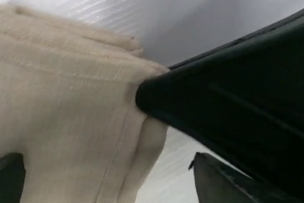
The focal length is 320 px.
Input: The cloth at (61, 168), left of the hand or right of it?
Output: Left
